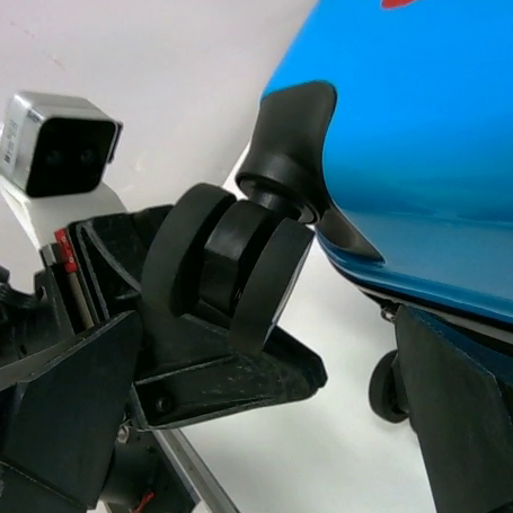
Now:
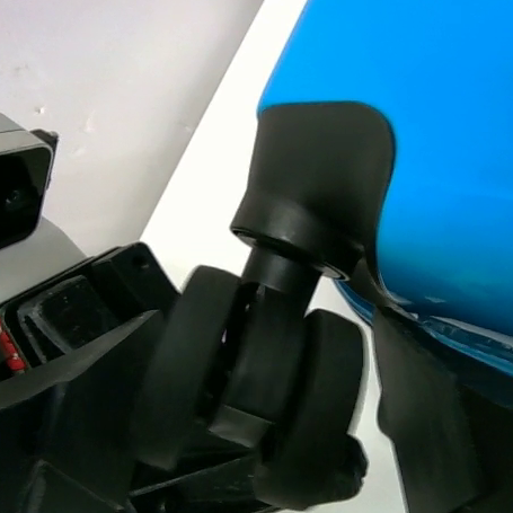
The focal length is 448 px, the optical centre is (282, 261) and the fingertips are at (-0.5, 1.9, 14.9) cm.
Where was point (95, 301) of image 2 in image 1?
[130, 230]
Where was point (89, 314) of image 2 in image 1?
[125, 236]
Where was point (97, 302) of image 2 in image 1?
[132, 231]
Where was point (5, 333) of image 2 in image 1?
[67, 241]
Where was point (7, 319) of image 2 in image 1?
[70, 230]
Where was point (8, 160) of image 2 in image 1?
[87, 126]
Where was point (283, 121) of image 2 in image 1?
[274, 102]
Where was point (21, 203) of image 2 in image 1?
[90, 161]
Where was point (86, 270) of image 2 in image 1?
[128, 215]
